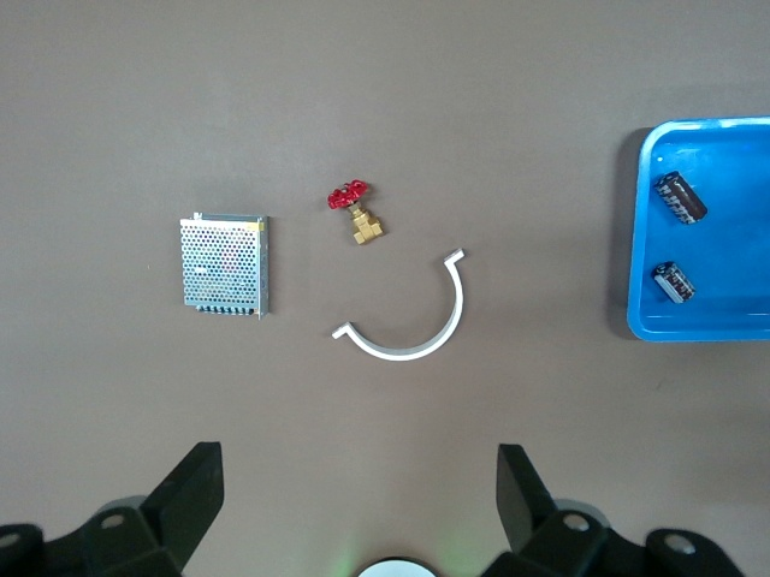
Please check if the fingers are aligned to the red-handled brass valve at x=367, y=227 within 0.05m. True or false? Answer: False.
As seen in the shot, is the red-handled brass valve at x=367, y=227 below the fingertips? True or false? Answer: False.
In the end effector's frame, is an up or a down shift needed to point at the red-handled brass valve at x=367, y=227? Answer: up
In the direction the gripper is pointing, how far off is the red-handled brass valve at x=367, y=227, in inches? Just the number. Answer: 16.5
